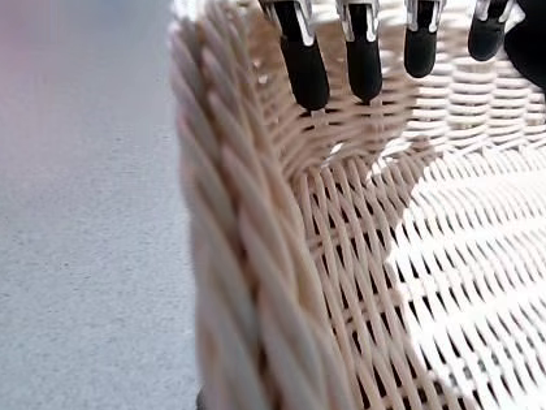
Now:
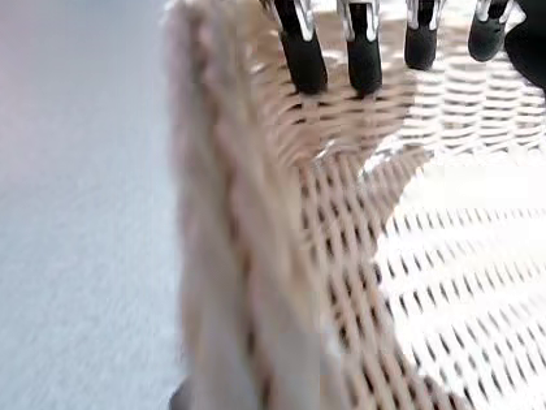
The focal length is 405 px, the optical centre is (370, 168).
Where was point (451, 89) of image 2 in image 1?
[458, 90]
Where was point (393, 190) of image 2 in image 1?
[402, 193]
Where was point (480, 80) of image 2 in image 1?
[487, 79]
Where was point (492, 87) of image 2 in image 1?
[499, 86]
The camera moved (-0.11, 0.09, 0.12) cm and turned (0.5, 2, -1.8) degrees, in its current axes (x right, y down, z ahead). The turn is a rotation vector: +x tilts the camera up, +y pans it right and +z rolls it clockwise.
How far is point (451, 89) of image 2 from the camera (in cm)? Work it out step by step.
Match in image 1: (458, 90)
Lens distortion: small
Without the rotation = (458, 90) rotated by (-0.5, -2, 1.8) degrees = (445, 97)
Disparity in y = 97 − 89 = 8 px, too small to triangulate
Depth by eye ≈ 19.0 cm
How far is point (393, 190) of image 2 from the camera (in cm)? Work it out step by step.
Match in image 1: (402, 193)
Lens distortion: small
Without the rotation = (402, 193) rotated by (-0.5, -2, 1.8) degrees = (387, 197)
Disparity in y = 197 − 190 = 7 px, too small to triangulate
Depth by eye ≈ 19.2 cm
